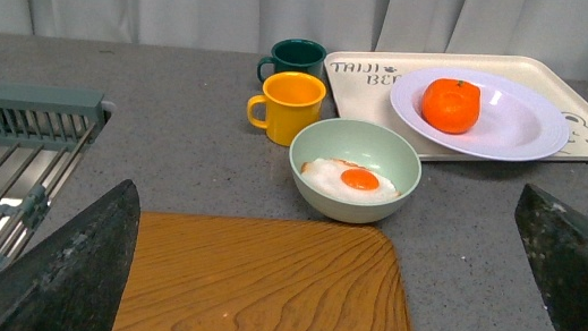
(1) How big is the sideways gap from the hand to the wooden board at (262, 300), and which way? Tell me briefly.
Solution: Something like 2.6 centimeters left.
(2) Depth estimate for the wooden board, please. Tell me briefly.
Solution: 37.1 centimeters or so.
